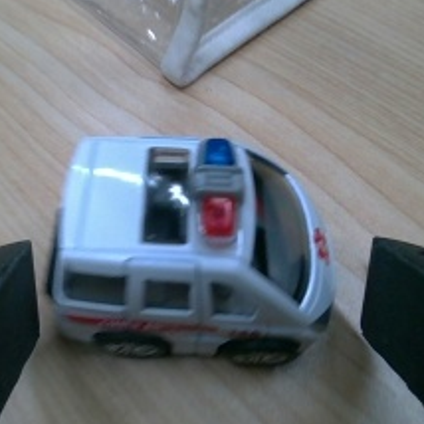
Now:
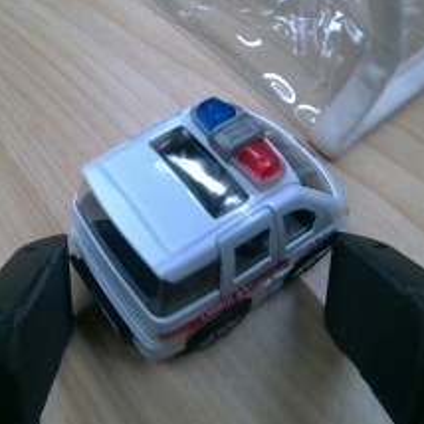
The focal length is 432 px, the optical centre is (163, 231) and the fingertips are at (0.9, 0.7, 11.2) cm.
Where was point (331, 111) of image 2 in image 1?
[173, 44]
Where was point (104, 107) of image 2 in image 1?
out of view
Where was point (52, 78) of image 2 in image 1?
out of view
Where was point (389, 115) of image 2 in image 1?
[234, 50]
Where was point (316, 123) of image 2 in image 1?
[163, 57]
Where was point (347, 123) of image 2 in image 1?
[185, 51]
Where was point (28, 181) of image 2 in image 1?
out of view
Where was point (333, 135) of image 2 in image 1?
[176, 64]
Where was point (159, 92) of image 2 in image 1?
[34, 45]
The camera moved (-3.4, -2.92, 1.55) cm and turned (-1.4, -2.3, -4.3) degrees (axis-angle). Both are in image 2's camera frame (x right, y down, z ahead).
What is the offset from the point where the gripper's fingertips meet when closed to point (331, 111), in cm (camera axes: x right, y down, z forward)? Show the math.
Match in image 1: (173, 44)
Lens distortion: small
Corrected for the turn = (173, 44) rotated by (1.4, 2.3, 4.3) degrees = (205, 33)
Shift in x = 205 - 331 = -126 px
Pixels from centre = 205 - 163 = 42 px
Depth = (focal length * move right - pixels from centre * move ahead) / shift = (432 * (-3.4) - 42 * 1.55) / (-126) = (-1468.8 - 65.1) / (-126) = -1533.9 / (-126) = 12.2 cm
Right of the camera = (x - centre x) * depth / focal length = (331 - 163) * 12.2 / 432 = 4.7 cm
Down from the camera = (y - centre y) * depth / focal length = (111 - 231) * 12.2 / 432 = -3.4 cm
From the fingertips = (right, down, depth) - fingertips = (4.7, -3.4, 12.2) - (0.9, 0.7, 11.2) = (3.8, -4.1, 1.0) cm
Between the fingers? no
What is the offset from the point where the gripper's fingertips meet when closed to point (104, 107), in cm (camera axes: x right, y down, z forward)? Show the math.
Match in image 1: out of view, so can't triangulate
Estimated depth ~ 13.7 cm
Right of the camera = (x - centre x) * depth / focal length = (104 - 163) * 13.7 / 432 = -1.9 cm
Down from the camera = (y - centre y) * depth / focal length = (107 - 231) * 13.7 / 432 = -3.9 cm
From the fingertips = (right, down, depth) - fingertips = (-1.9, -3.9, 13.7) - (0.9, 0.7, 11.2) = (-2.8, -4.6, 2.5) cm
Between the fingers? no
